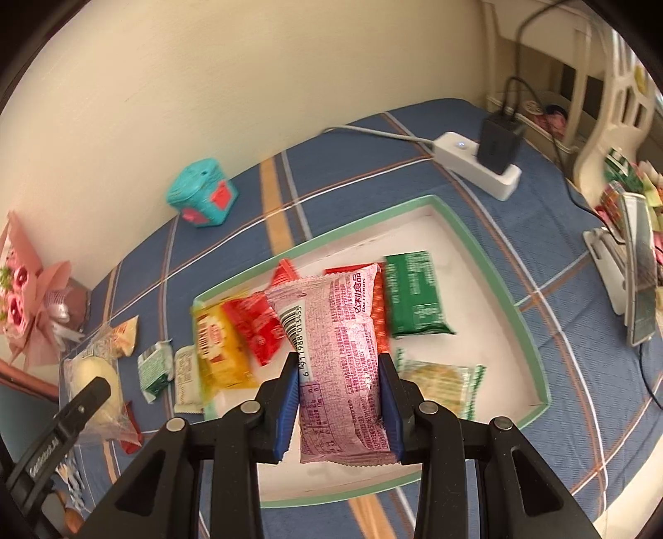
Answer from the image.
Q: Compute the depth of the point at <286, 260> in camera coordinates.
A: 237 mm
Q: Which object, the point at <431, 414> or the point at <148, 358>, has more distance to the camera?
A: The point at <148, 358>
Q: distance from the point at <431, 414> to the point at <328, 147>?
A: 396 mm
